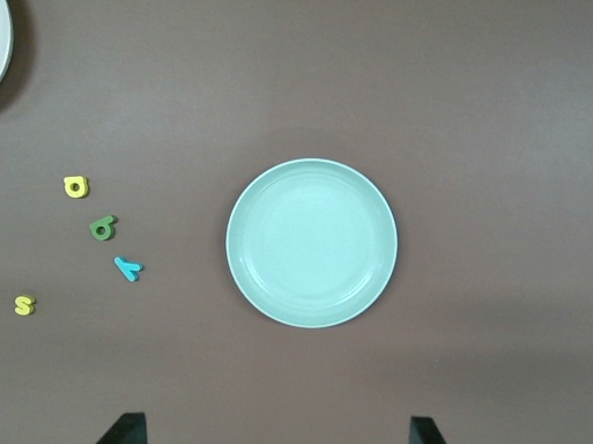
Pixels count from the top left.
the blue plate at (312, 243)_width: 20 cm
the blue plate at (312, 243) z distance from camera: 54 cm
